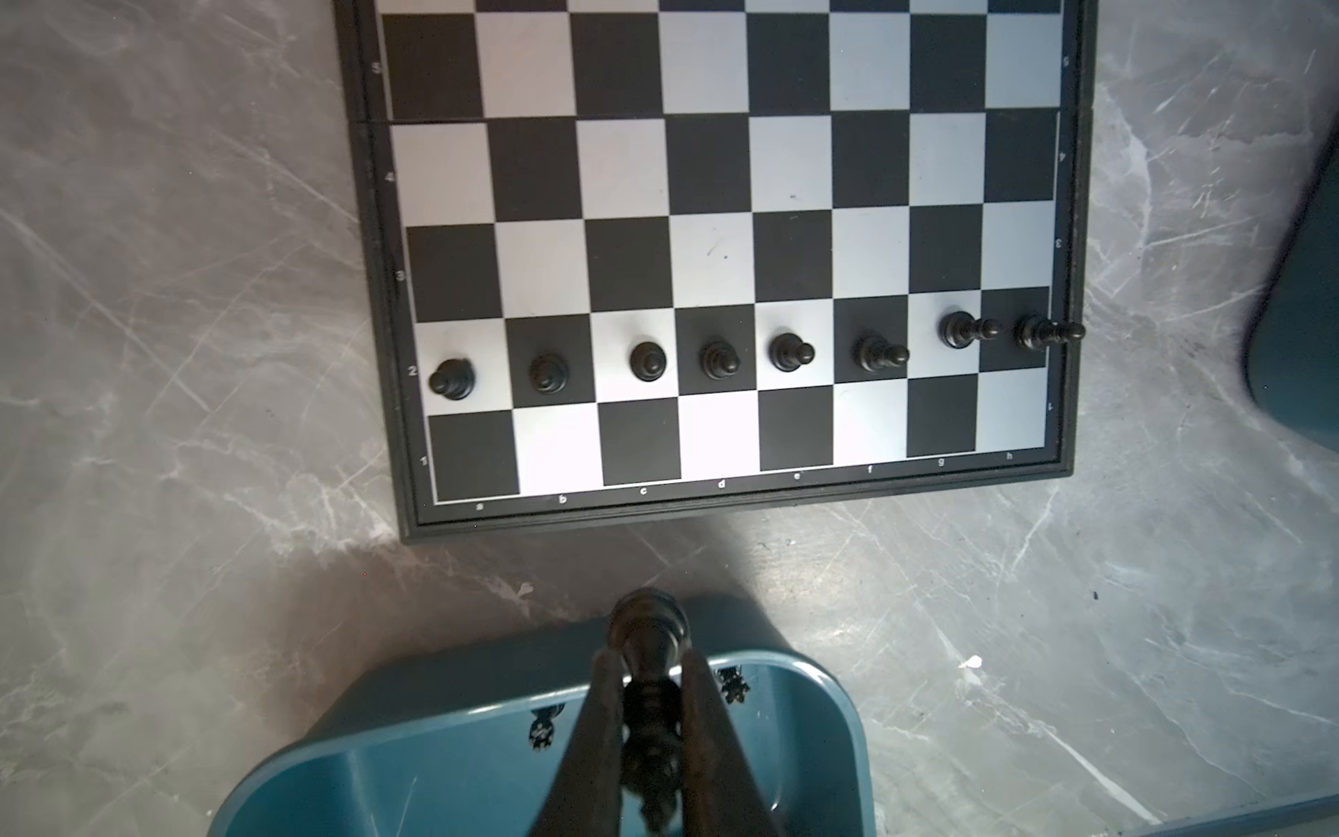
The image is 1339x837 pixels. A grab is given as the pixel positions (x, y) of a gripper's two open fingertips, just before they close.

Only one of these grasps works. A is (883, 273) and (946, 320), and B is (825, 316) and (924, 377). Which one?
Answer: B

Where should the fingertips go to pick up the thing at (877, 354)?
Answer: [[868, 395], [873, 315]]

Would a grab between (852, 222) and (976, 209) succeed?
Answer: No

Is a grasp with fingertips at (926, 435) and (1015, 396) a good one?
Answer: No

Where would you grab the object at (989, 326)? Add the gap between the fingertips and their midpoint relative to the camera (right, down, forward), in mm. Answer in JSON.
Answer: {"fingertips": [[920, 363], [998, 295]], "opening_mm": 45, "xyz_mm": [137, -34, 210]}

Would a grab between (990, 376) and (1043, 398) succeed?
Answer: No

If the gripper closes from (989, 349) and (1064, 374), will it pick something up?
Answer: No

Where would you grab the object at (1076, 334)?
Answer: [[988, 306], [1084, 360]]

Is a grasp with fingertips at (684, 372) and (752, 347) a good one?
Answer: Yes

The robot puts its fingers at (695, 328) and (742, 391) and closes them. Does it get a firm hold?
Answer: No

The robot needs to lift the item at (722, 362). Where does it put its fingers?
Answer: [[683, 358], [752, 368]]

